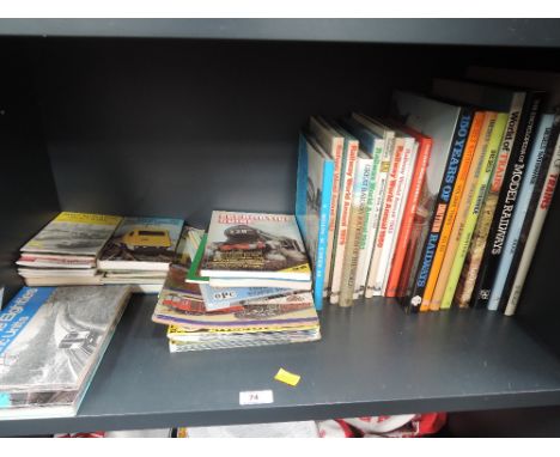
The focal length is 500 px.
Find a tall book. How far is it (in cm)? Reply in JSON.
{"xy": [437, 175], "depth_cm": 66.7}
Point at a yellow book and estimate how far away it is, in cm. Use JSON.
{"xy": [454, 207], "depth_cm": 68.1}
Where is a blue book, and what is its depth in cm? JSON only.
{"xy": [522, 208], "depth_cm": 68.3}
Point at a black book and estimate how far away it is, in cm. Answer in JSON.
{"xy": [506, 199], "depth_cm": 68.0}
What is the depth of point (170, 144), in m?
0.826
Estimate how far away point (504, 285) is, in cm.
73.8
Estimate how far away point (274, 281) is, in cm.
70.0
